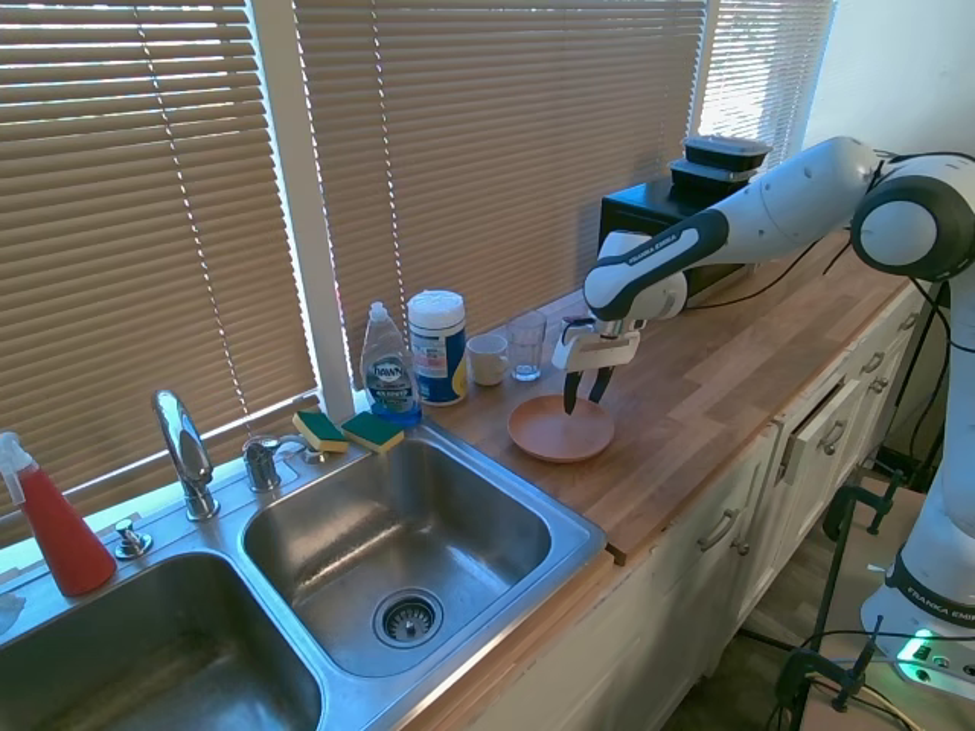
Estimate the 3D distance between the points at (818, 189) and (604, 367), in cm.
52.2
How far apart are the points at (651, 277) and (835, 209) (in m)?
0.240
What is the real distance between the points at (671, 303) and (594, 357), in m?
0.185
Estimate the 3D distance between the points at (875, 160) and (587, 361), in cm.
52.9
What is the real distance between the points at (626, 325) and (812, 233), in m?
0.370
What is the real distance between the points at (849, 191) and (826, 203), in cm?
2.6
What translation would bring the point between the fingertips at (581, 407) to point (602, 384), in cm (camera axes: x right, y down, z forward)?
4.1, -4.4, -0.4
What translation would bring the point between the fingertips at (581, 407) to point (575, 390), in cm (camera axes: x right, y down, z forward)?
-2.0, -3.5, -5.4
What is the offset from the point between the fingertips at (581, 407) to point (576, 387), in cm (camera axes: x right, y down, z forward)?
-1.7, -4.0, -5.5
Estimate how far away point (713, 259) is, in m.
0.830
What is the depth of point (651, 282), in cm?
88.0
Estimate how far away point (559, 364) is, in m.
1.072
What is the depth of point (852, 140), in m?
0.714
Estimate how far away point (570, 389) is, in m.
1.127
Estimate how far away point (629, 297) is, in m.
0.910
